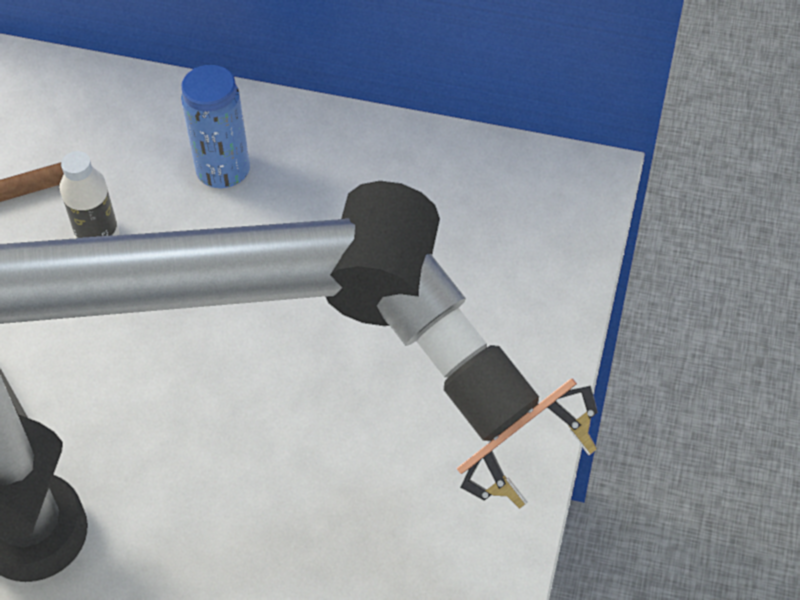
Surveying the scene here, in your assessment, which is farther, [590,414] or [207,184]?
[207,184]

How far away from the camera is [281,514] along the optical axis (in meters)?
1.425

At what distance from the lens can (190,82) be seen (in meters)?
1.560

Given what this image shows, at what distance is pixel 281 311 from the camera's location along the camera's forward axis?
1.563 meters

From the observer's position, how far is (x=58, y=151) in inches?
66.83

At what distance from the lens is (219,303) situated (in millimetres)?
1122

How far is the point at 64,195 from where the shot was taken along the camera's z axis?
1545mm

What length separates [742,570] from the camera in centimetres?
233.1

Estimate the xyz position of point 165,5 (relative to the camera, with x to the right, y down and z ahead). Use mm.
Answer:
(-273, -342, 1691)

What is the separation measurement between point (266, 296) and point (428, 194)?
558 mm

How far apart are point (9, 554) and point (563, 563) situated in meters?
1.177

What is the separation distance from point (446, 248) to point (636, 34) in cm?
30.8

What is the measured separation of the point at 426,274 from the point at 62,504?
48.4 centimetres

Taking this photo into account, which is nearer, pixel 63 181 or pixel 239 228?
pixel 239 228

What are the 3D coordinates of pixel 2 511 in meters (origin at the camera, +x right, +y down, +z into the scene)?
(-0.349, 0.186, 1.277)

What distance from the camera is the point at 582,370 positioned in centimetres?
151.5

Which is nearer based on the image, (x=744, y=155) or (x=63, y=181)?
(x=63, y=181)

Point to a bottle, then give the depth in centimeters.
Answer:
(86, 198), 154.0 centimeters
